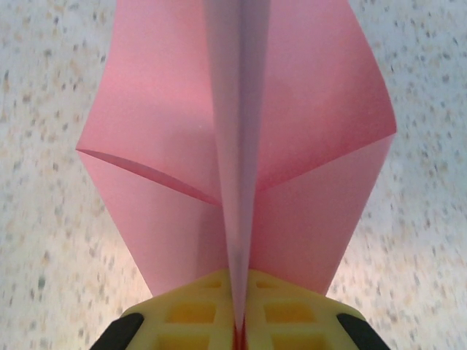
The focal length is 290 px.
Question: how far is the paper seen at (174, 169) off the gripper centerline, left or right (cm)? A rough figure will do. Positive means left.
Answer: 2

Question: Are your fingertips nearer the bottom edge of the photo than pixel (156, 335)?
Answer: no

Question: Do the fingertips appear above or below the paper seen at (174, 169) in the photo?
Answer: below

